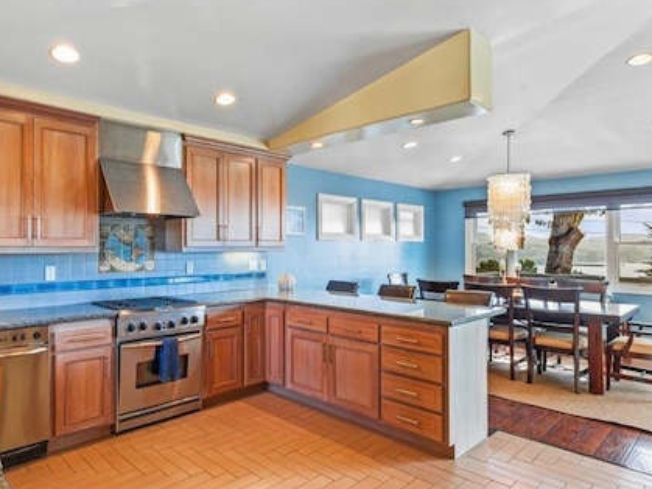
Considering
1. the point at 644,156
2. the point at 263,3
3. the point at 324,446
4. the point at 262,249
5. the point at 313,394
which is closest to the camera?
the point at 263,3

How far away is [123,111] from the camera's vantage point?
11.2ft

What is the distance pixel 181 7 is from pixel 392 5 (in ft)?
3.77

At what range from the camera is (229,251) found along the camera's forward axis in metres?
4.26

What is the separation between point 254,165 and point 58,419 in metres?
2.66

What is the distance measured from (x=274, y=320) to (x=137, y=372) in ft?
4.12

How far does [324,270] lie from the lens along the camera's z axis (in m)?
5.73

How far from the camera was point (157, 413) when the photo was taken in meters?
3.29

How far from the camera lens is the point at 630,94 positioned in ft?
14.8

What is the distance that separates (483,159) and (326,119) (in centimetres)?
312

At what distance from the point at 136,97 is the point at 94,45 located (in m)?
0.67

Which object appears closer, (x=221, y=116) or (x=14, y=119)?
(x=14, y=119)

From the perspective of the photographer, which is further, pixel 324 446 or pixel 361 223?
pixel 361 223

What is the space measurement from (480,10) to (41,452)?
375 centimetres

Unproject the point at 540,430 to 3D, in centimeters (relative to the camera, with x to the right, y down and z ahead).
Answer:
(150, 133, 356)

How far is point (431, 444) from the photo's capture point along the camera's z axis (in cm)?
312

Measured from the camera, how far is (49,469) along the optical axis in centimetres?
258

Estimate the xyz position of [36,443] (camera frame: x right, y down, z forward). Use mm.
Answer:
(-1791, 1230, 2653)

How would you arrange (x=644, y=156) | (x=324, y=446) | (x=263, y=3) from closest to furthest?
(x=263, y=3)
(x=324, y=446)
(x=644, y=156)

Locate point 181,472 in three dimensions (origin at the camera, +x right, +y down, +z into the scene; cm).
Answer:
(-86, 135, 265)

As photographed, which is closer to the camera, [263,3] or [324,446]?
[263,3]

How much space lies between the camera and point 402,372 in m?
3.19

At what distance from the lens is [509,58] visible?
145 inches
